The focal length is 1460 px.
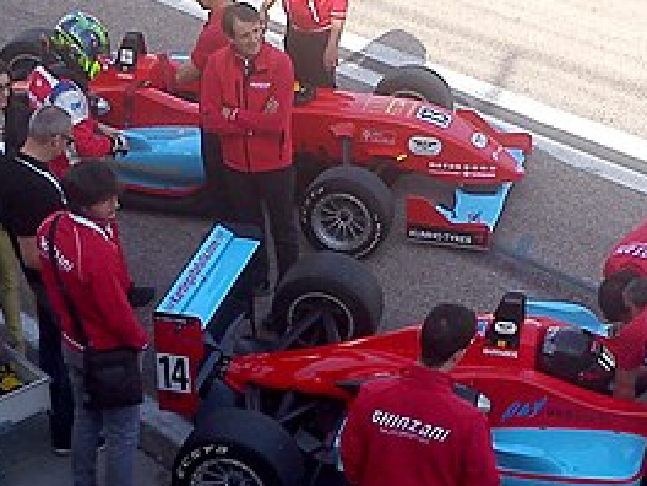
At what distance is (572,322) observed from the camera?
694 centimetres

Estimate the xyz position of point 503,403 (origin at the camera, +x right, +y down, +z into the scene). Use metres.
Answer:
(0.76, 0.68, 6.10)

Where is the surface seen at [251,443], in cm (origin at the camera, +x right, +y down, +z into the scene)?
(-30, 82, 601)

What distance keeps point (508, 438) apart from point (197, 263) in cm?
192

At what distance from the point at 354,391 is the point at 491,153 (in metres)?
2.86

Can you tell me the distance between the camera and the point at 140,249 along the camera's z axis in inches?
346

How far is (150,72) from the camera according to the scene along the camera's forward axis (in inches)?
366

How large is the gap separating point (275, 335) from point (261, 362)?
60 cm

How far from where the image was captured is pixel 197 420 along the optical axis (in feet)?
21.3

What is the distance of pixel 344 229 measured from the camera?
27.7 feet

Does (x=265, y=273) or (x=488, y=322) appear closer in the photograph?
(x=488, y=322)

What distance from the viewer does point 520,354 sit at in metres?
6.17

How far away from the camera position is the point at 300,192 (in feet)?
29.1

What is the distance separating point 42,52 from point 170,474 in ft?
11.7

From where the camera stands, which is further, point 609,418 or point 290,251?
point 290,251

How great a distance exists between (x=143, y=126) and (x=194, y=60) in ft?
2.29

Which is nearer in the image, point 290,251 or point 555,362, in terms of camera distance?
point 555,362

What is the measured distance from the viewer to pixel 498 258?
8646 millimetres

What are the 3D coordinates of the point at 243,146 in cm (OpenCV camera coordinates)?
(-42, -51, 771)

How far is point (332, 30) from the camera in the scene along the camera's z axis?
9190mm

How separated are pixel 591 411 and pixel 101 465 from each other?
2304 mm
